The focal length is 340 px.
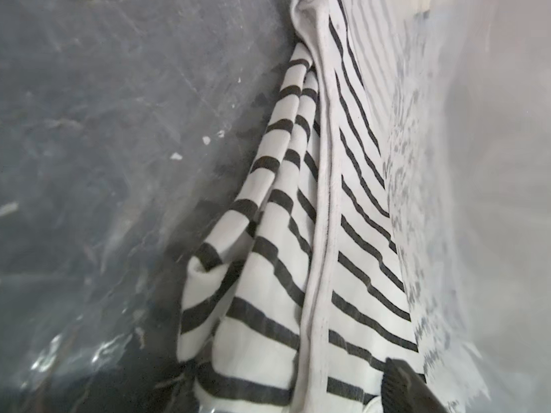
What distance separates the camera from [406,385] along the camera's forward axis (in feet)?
0.271

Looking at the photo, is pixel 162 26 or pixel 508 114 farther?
pixel 508 114

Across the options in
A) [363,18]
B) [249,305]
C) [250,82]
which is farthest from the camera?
[363,18]

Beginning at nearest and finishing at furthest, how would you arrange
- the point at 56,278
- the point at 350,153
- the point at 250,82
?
the point at 56,278 → the point at 250,82 → the point at 350,153

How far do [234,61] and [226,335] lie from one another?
0.281ft

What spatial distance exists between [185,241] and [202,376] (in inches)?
1.33

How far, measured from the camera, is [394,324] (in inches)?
7.24

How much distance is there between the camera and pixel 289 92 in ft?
0.440

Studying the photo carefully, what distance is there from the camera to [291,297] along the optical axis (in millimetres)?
109

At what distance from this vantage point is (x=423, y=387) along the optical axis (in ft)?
0.270

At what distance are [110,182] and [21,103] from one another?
0.073 feet

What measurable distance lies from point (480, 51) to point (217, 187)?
47.5 centimetres

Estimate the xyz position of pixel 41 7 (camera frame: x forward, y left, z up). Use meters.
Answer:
(0.071, 0.048, 0.039)

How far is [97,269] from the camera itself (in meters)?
0.078

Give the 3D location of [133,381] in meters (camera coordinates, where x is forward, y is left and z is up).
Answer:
(0.084, 0.035, -0.040)

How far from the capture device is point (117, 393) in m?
0.081

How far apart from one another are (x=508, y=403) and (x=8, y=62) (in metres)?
0.820

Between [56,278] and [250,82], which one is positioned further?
[250,82]

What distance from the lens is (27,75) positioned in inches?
2.70

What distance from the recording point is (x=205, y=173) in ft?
0.348

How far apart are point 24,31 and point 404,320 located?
20.7 centimetres

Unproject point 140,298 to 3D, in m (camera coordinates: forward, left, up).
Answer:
(0.087, 0.034, -0.022)
